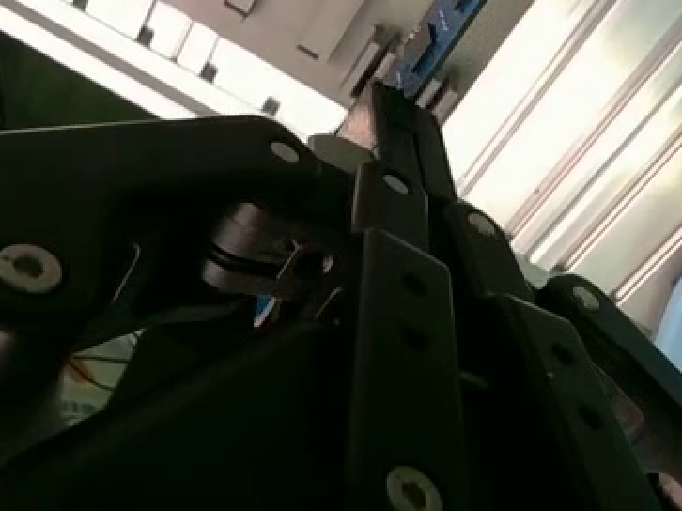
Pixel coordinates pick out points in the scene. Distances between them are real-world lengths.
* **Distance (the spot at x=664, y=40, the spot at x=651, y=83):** 2.3 cm
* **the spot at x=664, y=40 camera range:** 36.5 cm
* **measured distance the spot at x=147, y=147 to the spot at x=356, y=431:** 4.8 cm
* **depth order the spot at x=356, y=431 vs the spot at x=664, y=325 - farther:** The spot at x=664, y=325
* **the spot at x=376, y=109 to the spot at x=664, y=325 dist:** 33.6 cm
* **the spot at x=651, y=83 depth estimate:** 37.8 cm
